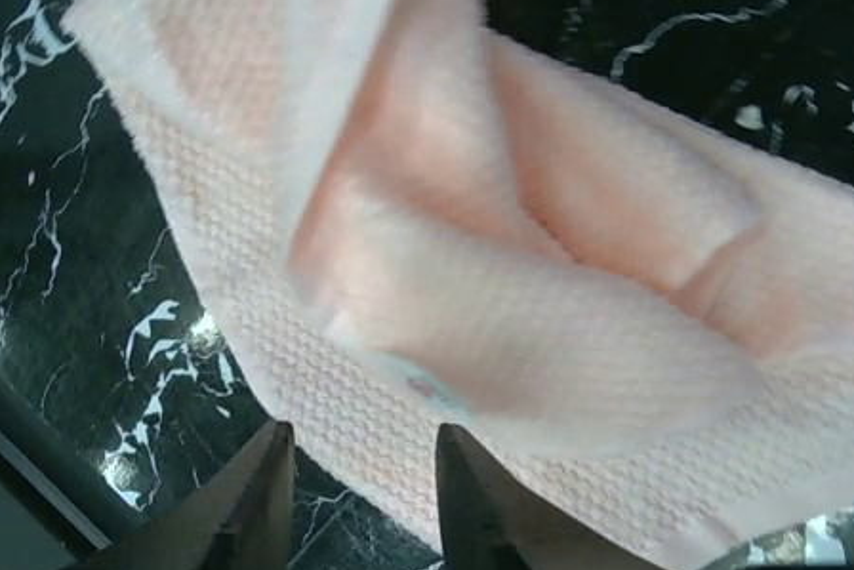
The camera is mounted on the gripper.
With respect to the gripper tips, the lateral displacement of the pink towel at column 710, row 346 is 9.2 centimetres right.
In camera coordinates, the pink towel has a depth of 19.8 centimetres.
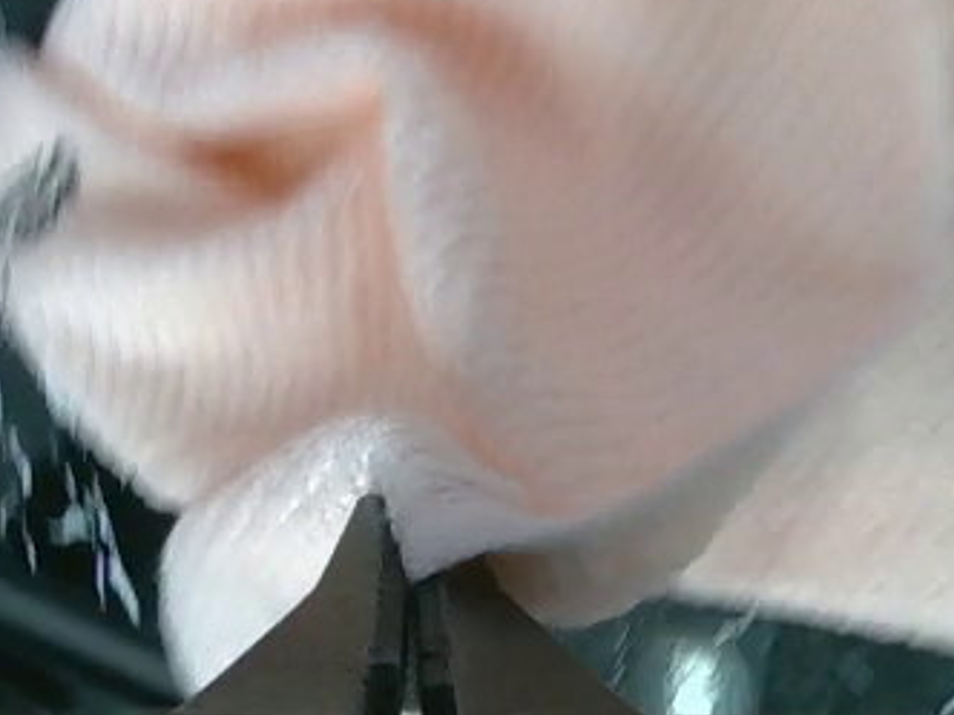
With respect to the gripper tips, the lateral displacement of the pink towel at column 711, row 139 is 4.6 centimetres right.
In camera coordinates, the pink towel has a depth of 17.2 centimetres.
